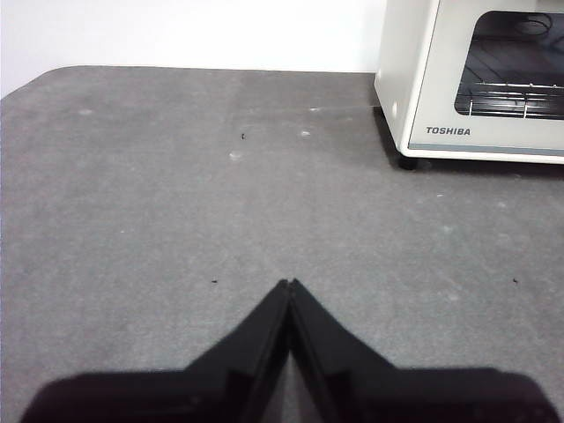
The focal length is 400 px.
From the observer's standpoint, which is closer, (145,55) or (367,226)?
(367,226)

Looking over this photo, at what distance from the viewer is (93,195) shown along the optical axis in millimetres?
362

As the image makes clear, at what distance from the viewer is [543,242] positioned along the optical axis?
32.4 centimetres

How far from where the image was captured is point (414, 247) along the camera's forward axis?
315 mm

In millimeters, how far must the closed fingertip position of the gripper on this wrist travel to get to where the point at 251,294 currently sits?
152

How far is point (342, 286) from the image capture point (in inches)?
10.95

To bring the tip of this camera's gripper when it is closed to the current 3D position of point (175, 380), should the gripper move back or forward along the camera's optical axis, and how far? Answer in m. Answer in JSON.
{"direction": "back", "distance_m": 0.067}

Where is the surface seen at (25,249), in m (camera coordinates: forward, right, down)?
(0.300, -0.196, 0.028)

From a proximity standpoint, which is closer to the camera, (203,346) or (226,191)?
(203,346)

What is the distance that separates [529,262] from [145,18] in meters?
0.64

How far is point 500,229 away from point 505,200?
0.05 meters

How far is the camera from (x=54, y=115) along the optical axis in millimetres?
507

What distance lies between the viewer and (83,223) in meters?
0.33

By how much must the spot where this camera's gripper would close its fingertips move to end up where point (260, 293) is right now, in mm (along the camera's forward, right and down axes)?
(148, -20, 25)

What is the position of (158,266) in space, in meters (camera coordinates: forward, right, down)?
(0.289, -0.094, 0.039)

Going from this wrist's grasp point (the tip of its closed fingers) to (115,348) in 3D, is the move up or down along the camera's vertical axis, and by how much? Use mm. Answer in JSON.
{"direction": "down", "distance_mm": 50}

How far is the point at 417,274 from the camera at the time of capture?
0.955 feet

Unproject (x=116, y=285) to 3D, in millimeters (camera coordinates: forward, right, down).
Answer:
(274, -117, 50)

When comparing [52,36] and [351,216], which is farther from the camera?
[52,36]

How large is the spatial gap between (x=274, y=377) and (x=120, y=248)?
243 millimetres

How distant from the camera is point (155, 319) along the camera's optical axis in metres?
0.25

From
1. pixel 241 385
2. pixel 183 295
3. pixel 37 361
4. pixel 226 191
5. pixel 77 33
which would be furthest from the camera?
pixel 77 33

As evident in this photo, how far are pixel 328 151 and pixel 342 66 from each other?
30.8 cm

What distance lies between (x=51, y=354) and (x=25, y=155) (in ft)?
0.89

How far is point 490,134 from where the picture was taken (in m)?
0.37

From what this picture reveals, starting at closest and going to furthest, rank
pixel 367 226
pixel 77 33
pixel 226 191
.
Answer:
pixel 367 226 → pixel 226 191 → pixel 77 33

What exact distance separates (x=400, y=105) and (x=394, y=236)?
14.4cm
